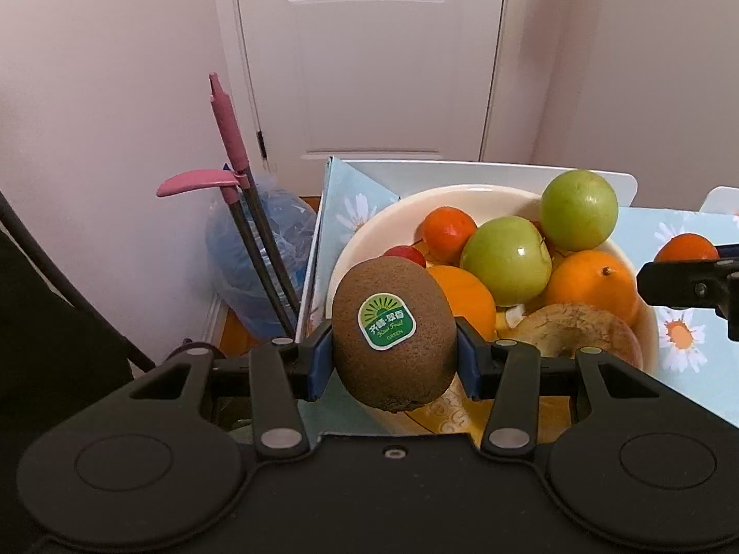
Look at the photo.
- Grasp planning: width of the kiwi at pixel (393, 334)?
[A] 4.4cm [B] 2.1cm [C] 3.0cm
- A
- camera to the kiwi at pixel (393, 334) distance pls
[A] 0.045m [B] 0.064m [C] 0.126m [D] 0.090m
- C
